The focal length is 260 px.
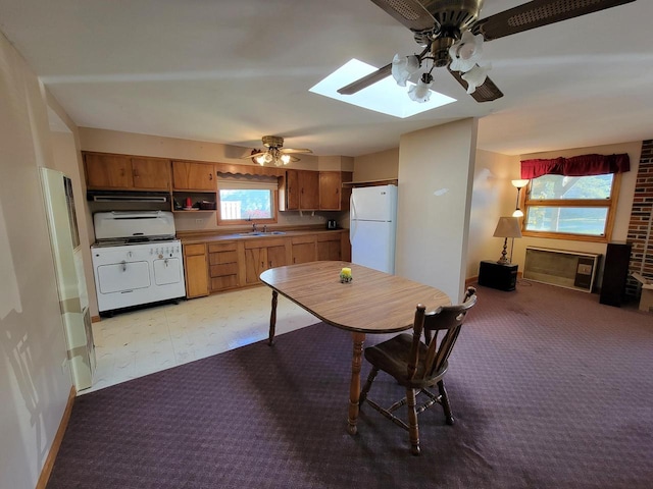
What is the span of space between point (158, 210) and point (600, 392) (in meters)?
5.15

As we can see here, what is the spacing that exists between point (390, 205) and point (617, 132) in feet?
10.0

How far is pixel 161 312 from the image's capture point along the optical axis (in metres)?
3.45

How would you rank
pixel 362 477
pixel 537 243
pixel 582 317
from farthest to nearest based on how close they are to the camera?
1. pixel 537 243
2. pixel 582 317
3. pixel 362 477

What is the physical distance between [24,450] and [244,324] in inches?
78.2

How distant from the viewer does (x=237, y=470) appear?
1.42 m

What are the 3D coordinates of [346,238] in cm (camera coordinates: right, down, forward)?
(41, -12, 543)

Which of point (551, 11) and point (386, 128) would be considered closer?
point (551, 11)

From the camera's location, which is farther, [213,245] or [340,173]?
[340,173]

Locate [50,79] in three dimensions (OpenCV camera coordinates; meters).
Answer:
(-2.09, -1.25, 2.00)

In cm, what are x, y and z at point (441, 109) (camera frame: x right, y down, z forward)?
(115, -136, 266)

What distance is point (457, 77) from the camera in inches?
57.9

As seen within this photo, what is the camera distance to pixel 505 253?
15.4 feet

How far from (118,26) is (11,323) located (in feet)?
5.18

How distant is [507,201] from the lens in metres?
5.05

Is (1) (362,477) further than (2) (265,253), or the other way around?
(2) (265,253)

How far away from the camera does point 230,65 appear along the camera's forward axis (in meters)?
1.82

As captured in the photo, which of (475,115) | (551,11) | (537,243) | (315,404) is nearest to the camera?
(551,11)

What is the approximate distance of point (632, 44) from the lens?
5.05ft

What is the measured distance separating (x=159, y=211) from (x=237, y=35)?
2.97 m

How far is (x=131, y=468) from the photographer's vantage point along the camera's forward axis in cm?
143

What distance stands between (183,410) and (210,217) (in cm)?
318

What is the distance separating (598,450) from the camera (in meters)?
1.54
